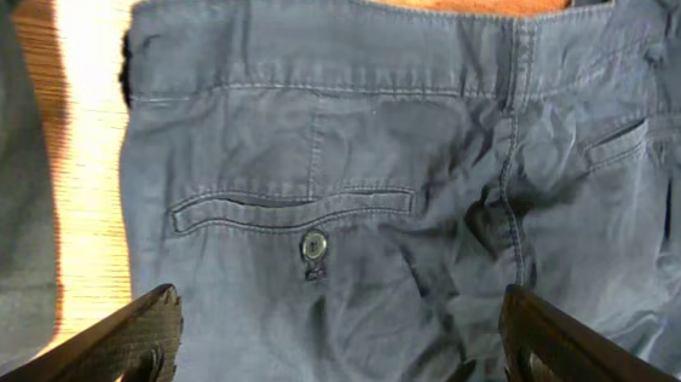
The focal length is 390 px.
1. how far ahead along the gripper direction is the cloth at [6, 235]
6.1 centimeters
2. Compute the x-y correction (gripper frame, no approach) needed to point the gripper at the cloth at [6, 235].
14.0 centimeters to the left; 2.5 centimeters down
